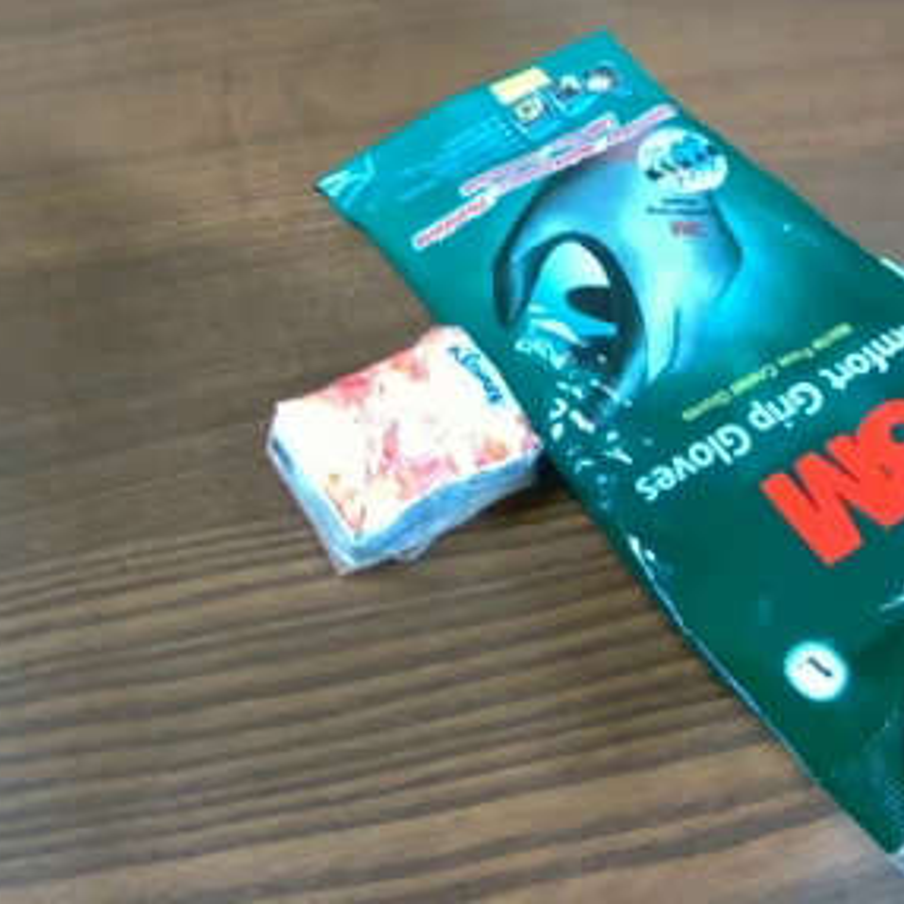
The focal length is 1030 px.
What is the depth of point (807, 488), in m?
0.319
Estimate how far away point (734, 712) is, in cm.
29.4
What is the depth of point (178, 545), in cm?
31.4
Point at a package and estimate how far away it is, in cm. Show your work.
Position in the image: (403, 447)
Opposite edges: (300, 508), (504, 387)
Apparent span = √((504 − 300)² + (508 − 387)²) = 237 px
True span ≈ 7.2 cm
Distance = focal length × true span ÷ apparent span = 1030 × 7.2 ÷ 237 = 31.3 cm
